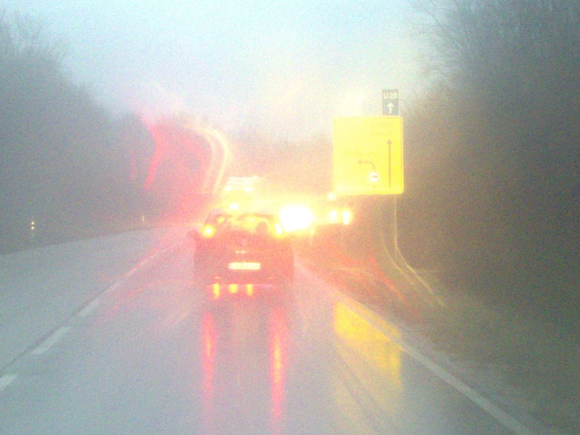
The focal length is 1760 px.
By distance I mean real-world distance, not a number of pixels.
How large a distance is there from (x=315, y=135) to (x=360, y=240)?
12.2ft

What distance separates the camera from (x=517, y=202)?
188 ft

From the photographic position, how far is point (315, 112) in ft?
189

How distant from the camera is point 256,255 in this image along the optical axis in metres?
28.1

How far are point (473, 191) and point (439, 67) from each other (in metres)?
4.14

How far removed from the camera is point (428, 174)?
57622mm

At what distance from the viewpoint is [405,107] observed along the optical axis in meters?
57.7

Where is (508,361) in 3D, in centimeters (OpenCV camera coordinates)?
(218, 142, 1764)

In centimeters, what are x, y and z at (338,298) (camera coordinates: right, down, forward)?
(160, 262, 5779)

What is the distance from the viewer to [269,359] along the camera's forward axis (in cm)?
2813

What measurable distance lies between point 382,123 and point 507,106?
4075mm

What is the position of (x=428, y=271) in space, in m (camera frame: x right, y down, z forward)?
(4.51, 1.73, 57.61)

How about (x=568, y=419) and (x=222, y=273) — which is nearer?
(x=568, y=419)

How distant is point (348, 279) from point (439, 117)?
6.03 metres

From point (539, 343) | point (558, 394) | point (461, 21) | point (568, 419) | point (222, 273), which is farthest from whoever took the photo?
point (461, 21)

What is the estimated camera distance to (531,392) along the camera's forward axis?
47.7 ft

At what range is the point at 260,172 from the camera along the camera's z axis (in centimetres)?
5777

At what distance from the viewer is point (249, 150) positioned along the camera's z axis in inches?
2281

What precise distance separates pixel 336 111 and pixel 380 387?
29.7ft

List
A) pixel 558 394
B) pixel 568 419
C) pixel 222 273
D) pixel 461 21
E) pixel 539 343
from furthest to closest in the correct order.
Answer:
1. pixel 461 21
2. pixel 222 273
3. pixel 539 343
4. pixel 558 394
5. pixel 568 419

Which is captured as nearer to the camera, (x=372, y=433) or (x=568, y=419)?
(x=568, y=419)

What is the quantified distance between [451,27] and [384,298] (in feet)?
29.6
